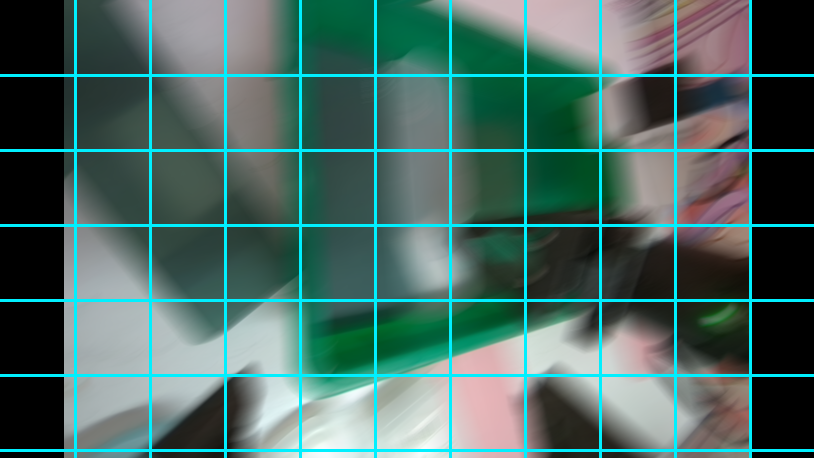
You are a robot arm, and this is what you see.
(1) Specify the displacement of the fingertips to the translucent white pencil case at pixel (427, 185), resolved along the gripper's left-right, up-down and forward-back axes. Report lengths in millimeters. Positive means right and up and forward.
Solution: [32, 3, 174]
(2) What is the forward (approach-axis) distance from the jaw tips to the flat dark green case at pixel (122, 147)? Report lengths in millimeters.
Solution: 96
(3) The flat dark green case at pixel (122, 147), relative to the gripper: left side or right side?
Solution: left
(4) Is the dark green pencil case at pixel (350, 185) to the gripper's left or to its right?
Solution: left
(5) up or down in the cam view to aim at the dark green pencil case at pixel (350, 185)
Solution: up
